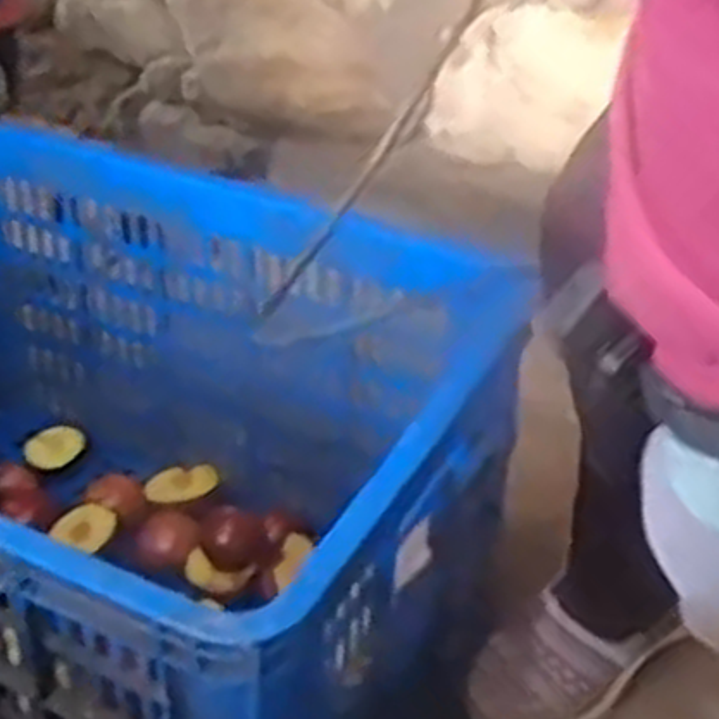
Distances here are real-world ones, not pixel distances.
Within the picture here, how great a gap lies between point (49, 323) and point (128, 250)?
0.369 feet

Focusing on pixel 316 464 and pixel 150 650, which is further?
pixel 316 464

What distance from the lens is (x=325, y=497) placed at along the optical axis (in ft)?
3.339

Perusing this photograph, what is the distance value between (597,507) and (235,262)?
0.307 m

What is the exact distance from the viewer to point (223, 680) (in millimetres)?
594

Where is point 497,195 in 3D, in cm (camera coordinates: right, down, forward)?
(13.9, -16.7, 129.5)

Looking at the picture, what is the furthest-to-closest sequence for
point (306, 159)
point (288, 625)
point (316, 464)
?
point (306, 159)
point (316, 464)
point (288, 625)

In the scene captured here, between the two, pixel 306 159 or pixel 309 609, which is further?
pixel 306 159

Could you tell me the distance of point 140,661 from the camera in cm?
61.7

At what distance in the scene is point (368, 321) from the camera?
0.912 metres

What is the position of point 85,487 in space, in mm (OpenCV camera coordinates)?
(-232, 107, 1063)

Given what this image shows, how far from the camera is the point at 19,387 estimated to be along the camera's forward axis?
3.836 ft

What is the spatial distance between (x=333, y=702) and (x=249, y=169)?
0.942 metres

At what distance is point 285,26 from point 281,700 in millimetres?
922

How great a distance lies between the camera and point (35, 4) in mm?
1597

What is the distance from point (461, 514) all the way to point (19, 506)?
405 mm

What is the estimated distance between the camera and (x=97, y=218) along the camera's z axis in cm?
100.7

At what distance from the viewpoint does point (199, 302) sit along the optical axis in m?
0.984

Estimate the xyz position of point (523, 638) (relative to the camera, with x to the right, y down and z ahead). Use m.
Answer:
(0.115, 0.198, 0.937)

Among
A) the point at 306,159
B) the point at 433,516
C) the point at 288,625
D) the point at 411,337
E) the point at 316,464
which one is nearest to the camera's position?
the point at 288,625

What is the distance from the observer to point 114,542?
989mm

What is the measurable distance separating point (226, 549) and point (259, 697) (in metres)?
0.391
